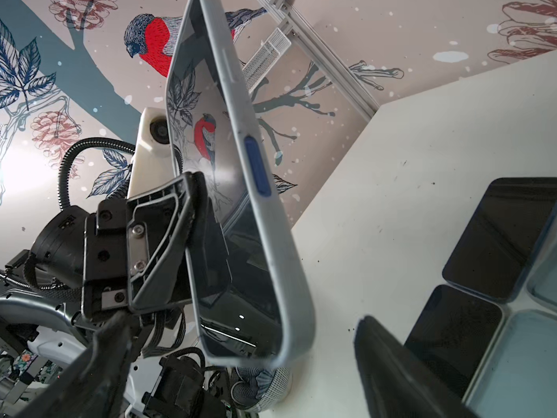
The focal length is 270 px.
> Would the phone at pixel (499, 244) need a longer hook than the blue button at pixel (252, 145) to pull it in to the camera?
Yes.
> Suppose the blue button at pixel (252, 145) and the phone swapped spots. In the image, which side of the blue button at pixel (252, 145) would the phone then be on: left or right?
Left.
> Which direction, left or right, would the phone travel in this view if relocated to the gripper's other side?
Left.
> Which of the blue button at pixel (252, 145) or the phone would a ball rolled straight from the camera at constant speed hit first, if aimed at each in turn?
The blue button.
